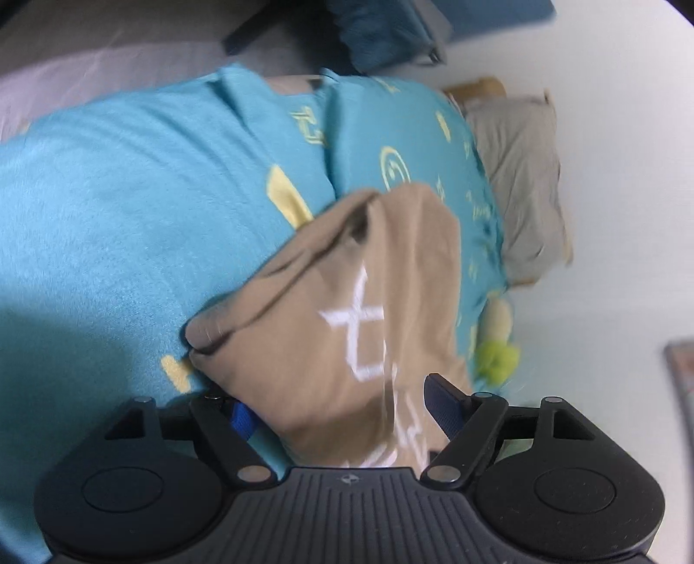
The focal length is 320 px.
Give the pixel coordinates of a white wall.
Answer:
[615,129]

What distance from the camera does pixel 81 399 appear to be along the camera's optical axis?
84 millimetres

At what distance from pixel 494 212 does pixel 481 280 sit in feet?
1.216

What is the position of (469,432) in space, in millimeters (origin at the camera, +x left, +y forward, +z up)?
(-32, 78, -35)

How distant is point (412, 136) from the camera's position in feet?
1.385

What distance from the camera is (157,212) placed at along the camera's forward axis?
0.121m

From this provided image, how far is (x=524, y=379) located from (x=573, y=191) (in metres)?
0.798

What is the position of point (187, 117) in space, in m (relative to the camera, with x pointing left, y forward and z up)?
(0.088, 0.137, 0.100)

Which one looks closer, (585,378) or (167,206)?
(167,206)

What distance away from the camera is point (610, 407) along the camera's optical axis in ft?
2.800

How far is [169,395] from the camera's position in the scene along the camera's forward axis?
11.6 centimetres

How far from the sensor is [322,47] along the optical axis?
0.935m

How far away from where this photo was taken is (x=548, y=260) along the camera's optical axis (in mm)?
1072

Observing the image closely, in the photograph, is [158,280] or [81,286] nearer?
[81,286]

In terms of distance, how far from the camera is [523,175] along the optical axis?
89.3 centimetres

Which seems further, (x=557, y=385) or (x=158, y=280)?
(x=557, y=385)

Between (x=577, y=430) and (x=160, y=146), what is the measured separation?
0.203m

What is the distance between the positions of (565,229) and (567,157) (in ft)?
0.954
